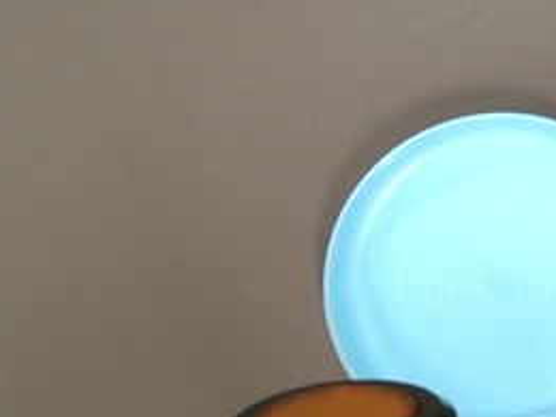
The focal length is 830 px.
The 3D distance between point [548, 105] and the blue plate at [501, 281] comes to 3.8 inches.
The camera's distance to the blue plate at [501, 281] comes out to 17.0 inches.
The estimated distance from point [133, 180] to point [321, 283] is 4.6 inches.
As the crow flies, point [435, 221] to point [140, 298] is 6.8 inches.
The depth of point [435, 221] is 17.1 inches.
